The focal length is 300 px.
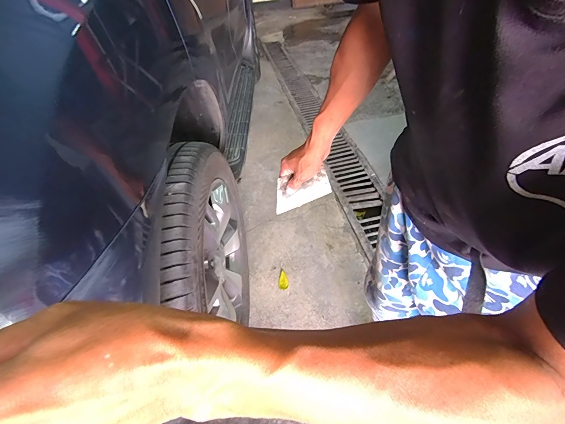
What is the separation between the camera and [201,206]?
675 mm

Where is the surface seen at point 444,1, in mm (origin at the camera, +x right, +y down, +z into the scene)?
(114, -148, 208)

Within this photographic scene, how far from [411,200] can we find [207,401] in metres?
0.458

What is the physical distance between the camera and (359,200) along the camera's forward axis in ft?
5.642

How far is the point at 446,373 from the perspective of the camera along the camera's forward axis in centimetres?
16.9

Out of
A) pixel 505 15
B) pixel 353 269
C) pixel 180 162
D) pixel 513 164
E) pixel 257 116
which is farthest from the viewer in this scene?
pixel 257 116

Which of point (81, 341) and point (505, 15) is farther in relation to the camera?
point (505, 15)

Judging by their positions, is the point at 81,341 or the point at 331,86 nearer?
the point at 81,341

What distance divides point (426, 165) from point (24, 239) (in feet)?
1.306

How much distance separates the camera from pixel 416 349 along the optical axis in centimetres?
18.2

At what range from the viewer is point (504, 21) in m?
0.168

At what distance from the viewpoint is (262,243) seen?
1.472 m

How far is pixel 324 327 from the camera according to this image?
115.0 centimetres

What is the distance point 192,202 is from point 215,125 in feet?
1.870

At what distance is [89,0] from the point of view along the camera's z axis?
0.747 meters

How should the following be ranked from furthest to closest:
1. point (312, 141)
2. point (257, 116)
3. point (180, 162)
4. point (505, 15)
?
point (257, 116) → point (180, 162) → point (312, 141) → point (505, 15)

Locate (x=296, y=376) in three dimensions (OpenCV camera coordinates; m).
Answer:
(0.008, 0.092, 0.166)

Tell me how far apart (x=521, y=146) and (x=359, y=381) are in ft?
0.580

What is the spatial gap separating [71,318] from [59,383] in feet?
0.111

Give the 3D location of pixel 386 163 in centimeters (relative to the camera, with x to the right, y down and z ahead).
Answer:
(67.4, -31.8, 192.3)

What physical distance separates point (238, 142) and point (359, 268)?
0.888 metres

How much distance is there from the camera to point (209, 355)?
0.160 meters

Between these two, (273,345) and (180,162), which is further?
(180,162)
